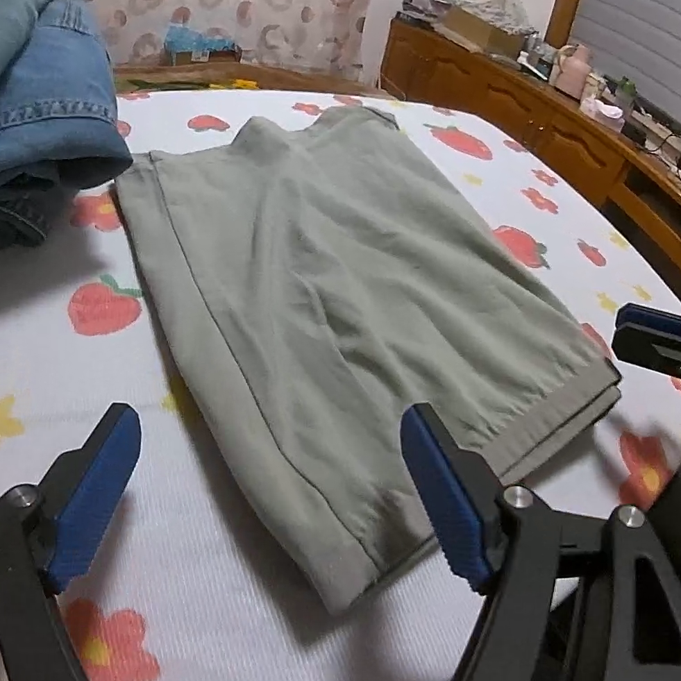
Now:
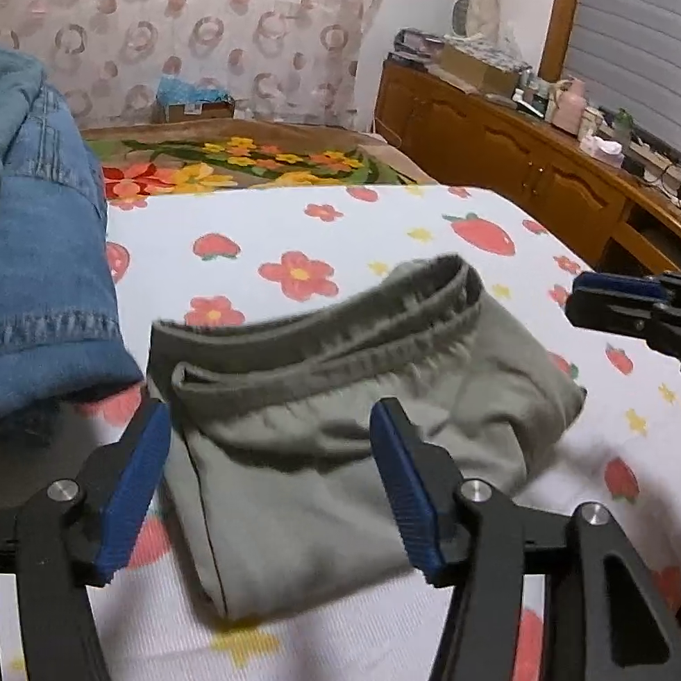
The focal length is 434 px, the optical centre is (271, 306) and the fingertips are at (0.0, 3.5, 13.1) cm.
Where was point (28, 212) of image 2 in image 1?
[54, 45]
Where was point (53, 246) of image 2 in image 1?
[71, 65]
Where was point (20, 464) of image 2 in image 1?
[17, 266]
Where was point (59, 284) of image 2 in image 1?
[74, 85]
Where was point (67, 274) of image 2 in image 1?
[81, 81]
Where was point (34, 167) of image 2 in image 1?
[60, 21]
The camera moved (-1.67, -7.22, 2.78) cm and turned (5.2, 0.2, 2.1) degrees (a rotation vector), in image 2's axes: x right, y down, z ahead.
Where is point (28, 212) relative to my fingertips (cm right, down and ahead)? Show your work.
Match in image 1: (54, 45)
Lens distortion: too large to triangulate
Depth by eye ≈ 14.7 cm
Right of the camera ≈ -9.5 cm
Down from the camera ≈ -3.7 cm
From the fingertips = (right, down, depth) - fingertips = (-9.5, -3.7, 14.7) - (0.0, 3.5, 13.1) = (-9.5, -7.2, 1.6) cm
Would closing now pinch that exact spot? no
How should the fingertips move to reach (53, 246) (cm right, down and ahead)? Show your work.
Match in image 1: (71, 65)
Lens distortion: too large to triangulate
Depth by eye ≈ 14.5 cm
Right of the camera ≈ -8.1 cm
Down from the camera ≈ -2.2 cm
From the fingertips = (right, down, depth) - fingertips = (-8.1, -2.2, 14.5) - (0.0, 3.5, 13.1) = (-8.1, -5.7, 1.4) cm
Would closing now pinch that exact spot? no
